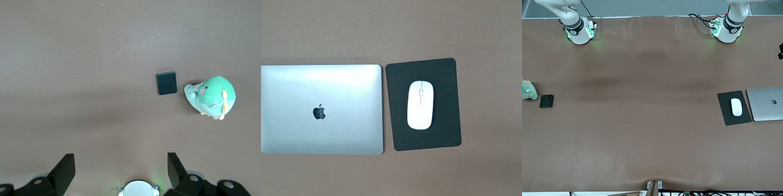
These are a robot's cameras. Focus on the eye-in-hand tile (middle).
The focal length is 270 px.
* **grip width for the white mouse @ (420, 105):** 5.9 cm
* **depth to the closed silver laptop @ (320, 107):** 63.9 cm
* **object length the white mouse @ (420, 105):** 11.1 cm
